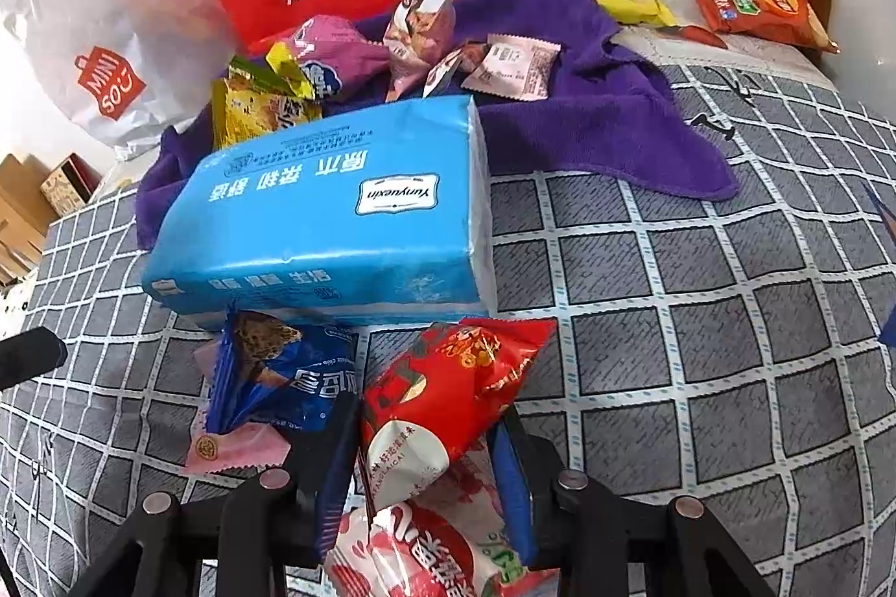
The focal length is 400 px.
To focus on the pink packet near (421, 29) instead of the red snack packet near (442, 395), should a photographer set the lens farther or nearer?
farther
To keep the part of the cloth near (719, 336) in view, which half of the photo should you cover, the left or right?
left
